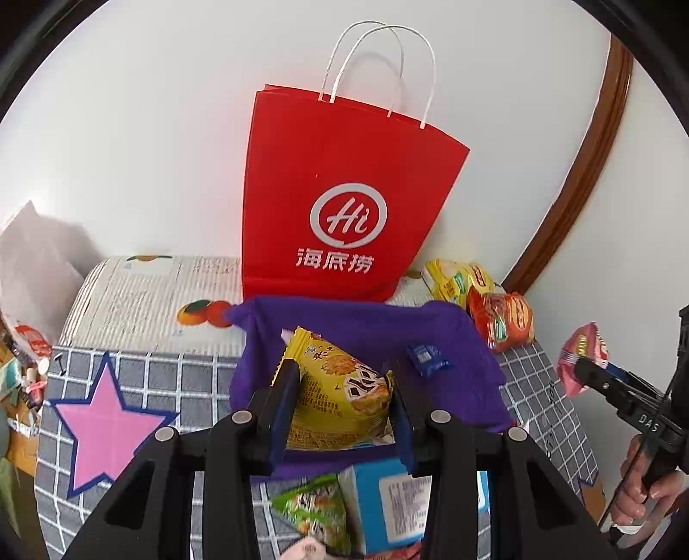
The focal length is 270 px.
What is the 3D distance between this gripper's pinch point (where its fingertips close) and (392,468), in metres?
0.139

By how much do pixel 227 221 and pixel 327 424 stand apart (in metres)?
0.359

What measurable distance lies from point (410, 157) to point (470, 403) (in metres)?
0.325

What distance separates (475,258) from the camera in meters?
0.567

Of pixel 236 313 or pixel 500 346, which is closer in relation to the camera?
pixel 236 313

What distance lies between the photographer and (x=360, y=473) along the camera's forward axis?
18.8 cm

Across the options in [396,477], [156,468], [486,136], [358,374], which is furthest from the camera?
[486,136]

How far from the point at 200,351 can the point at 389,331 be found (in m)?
0.256

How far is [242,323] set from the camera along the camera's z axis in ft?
0.987

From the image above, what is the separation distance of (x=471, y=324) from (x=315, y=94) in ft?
1.314

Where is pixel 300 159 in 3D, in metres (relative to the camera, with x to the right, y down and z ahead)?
(-0.035, -0.128, 0.215)

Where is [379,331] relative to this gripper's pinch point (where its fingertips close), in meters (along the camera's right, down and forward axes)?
(0.056, 0.010, 0.237)

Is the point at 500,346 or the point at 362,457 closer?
the point at 362,457

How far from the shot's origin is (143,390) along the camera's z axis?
223 millimetres

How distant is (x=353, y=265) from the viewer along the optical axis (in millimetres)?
332

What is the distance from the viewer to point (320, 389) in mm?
103

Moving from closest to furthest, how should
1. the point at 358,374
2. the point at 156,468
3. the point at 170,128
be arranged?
the point at 156,468 → the point at 358,374 → the point at 170,128

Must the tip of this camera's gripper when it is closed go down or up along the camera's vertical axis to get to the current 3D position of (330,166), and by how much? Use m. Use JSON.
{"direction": "up", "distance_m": 0.159}

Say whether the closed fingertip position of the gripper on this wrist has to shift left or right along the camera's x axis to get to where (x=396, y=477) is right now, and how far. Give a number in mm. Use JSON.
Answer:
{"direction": "right", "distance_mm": 50}

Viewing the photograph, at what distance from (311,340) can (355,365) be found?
29mm

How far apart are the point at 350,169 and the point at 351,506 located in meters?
0.310

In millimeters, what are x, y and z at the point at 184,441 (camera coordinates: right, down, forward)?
(-49, 45, 65)

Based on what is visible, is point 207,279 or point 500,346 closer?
point 207,279

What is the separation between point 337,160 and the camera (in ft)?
0.730

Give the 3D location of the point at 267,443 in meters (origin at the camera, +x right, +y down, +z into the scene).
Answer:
(-0.021, 0.042, 0.067)

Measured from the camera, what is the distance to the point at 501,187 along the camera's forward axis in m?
0.425

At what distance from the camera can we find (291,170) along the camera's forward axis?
22.3cm
